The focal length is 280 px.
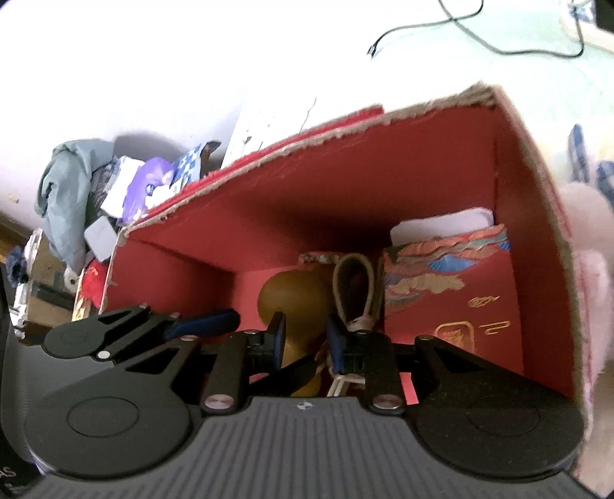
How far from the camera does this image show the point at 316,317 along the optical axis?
179 mm

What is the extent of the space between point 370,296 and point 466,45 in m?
0.34

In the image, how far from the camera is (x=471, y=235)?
14.0 cm

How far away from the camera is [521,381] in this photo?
2.10 inches

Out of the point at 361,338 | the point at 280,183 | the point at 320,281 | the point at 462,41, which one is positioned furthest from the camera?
the point at 462,41

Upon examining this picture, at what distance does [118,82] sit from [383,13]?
51.4 centimetres

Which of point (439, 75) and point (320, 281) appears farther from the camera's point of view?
point (439, 75)

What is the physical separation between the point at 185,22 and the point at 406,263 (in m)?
0.49

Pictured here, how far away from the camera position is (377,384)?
0.06m

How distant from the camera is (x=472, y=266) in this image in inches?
5.29

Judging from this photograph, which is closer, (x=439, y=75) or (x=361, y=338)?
(x=361, y=338)

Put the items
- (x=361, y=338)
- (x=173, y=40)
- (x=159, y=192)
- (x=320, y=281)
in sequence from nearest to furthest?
1. (x=361, y=338)
2. (x=320, y=281)
3. (x=173, y=40)
4. (x=159, y=192)

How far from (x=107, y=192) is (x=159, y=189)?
142 mm

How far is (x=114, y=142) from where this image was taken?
0.57 metres

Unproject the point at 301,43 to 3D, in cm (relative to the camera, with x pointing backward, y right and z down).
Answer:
(-37.9, -0.7, -33.8)

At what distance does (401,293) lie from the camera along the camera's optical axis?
15.1 cm

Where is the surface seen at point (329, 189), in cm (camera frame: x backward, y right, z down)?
(-14.8, 1.3, -3.1)

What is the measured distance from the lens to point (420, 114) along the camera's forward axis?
9.5 cm

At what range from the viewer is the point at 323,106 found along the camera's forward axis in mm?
340

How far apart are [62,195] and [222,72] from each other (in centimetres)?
39.6

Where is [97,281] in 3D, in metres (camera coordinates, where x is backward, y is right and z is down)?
(-0.479, -0.436, 0.067)

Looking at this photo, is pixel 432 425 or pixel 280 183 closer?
pixel 432 425

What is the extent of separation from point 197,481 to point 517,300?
0.15 metres
